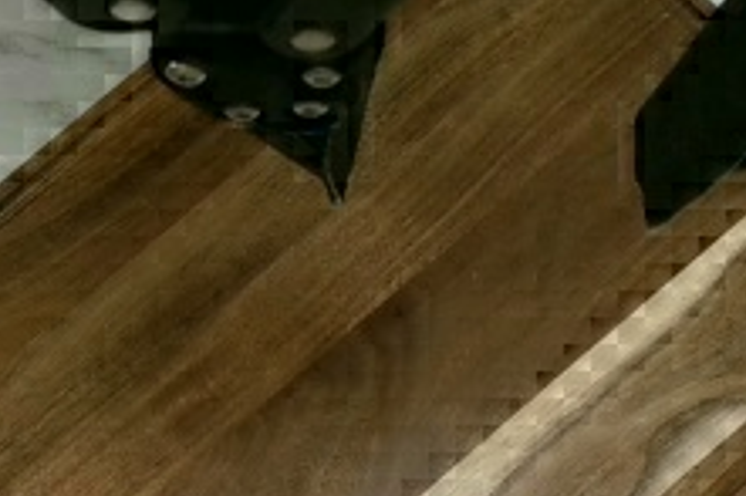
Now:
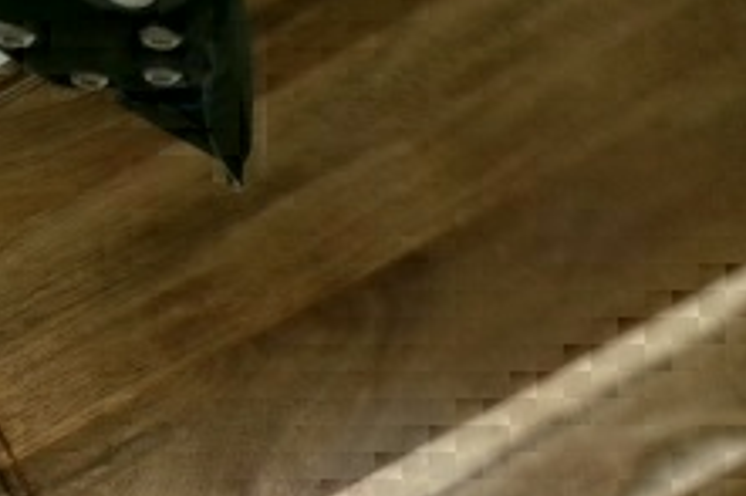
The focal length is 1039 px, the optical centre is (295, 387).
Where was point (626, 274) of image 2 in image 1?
[596, 273]
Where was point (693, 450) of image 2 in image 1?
[698, 424]
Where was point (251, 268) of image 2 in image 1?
[244, 344]
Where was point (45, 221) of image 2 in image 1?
[42, 342]
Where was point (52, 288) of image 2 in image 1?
[62, 404]
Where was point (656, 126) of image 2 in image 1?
[592, 129]
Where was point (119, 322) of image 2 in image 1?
[132, 422]
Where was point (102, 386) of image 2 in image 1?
[129, 486]
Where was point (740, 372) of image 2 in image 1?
[725, 341]
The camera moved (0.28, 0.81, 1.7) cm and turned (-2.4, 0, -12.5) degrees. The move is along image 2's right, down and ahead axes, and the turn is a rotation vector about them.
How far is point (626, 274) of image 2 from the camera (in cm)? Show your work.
In image 1: (596, 273)
Lens distortion: small
With the camera's turn undone = (596, 273) rotated by (2.4, 0, 12.5) degrees = (620, 297)
Shift in y = 297 - 274 = 23 px
Pixels from centre = 297 - 387 = -90 px
Depth = (focal length * move down - pixels from centre * move ahead) / shift = (1039 * 0.81 - (-90) * 1.7) / 23 = (841.59 - (-153)) / 23 = 994.59 / 23 = 43.2 cm
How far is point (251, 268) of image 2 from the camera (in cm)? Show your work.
In image 1: (244, 344)
Lens distortion: small
With the camera's turn undone = (244, 344) rotated by (2.4, 0, 12.5) degrees = (259, 291)
Shift in y = 291 - 268 = 23 px
Pixels from centre = 291 - 387 = -96 px
Depth = (focal length * move down - pixels from centre * move ahead) / shift = (1039 * 0.81 - (-96) * 1.7) / 23 = (841.59 - (-163.2)) / 23 = 1004.79 / 23 = 43.7 cm
